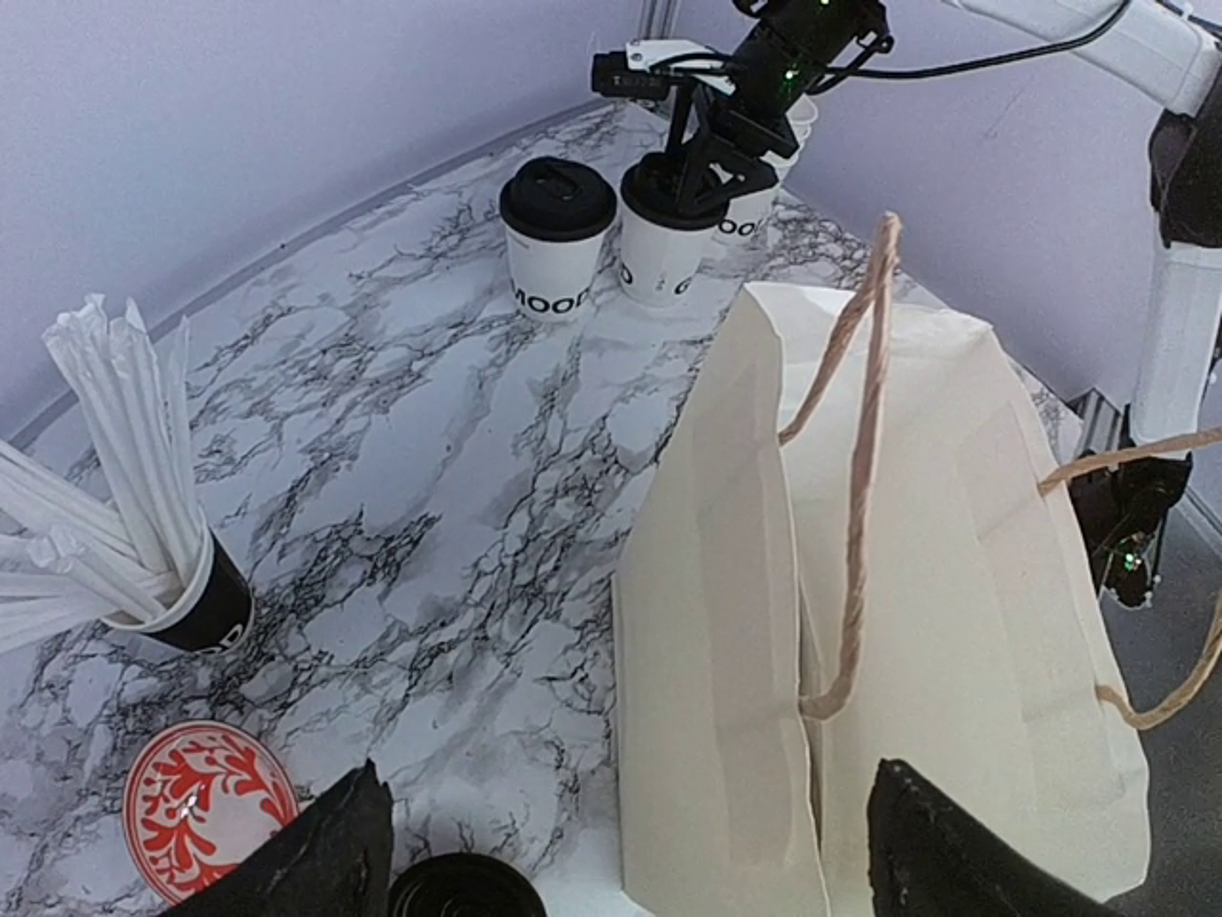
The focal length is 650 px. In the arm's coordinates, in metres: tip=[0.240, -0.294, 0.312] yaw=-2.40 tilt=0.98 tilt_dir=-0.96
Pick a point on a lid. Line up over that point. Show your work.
Lid: at (558, 201)
Where the gripper would land: (544, 814)
Gap right in the image ≈ -0.014 m (measured in the arm's xy plane; from this camera angle, the point appears right of the landing spot)
Gap up in the image ≈ 0.394 m
Image right, in the arm's axes = (cos(yaw), sin(yaw)) = (cos(-2.40), sin(-2.40)) = (-0.737, -0.675)
Image up, in the arm's axes = (-sin(yaw), cos(yaw)) = (0.675, -0.737)
Move = gap right * image right + gap up * image up = -0.014 * (-0.737, -0.675) + 0.394 * (0.675, -0.737) = (0.276, -0.281) m
Target = tip + move = (0.240, -0.294) + (0.276, -0.281) = (0.516, -0.575) m
Length of the move = sqrt(0.276^2 + (-0.281)^2) = 0.394 m
Already lined up (within 0.02 m)? 0.394 >= 0.02, so no
